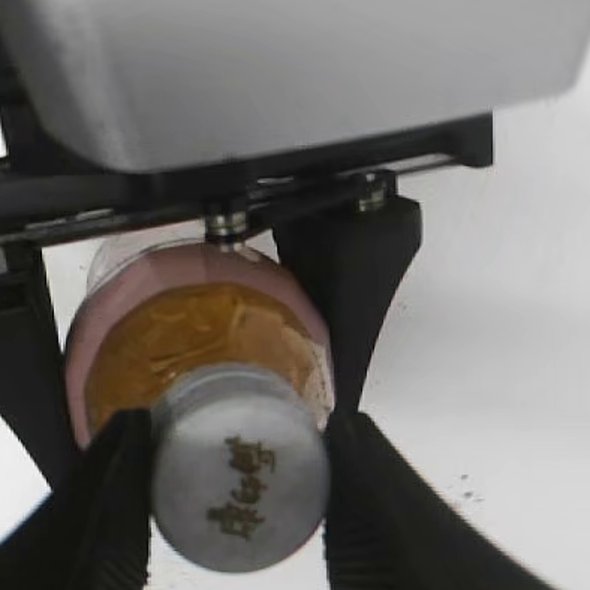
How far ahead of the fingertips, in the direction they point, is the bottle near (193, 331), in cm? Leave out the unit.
2.9
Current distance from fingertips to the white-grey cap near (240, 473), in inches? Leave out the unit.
0.4
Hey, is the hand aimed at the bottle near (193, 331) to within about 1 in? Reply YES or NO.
YES
